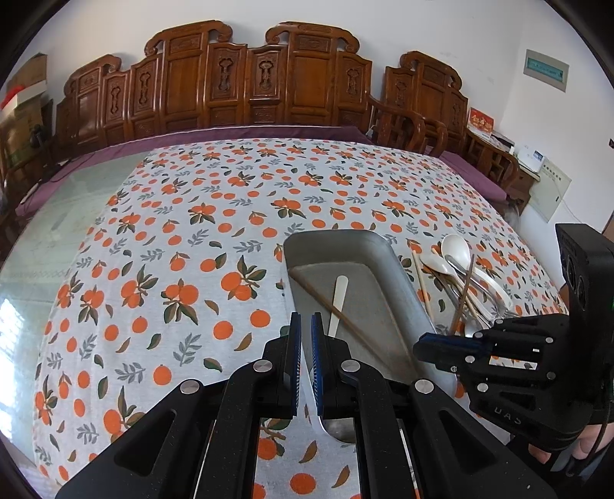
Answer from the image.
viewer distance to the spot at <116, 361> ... 6.8 inches
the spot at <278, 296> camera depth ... 10.3 inches
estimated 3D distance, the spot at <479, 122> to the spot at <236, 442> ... 82.5 inches
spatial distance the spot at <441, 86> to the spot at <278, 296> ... 68.5 inches
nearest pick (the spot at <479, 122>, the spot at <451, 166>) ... The spot at <451, 166>
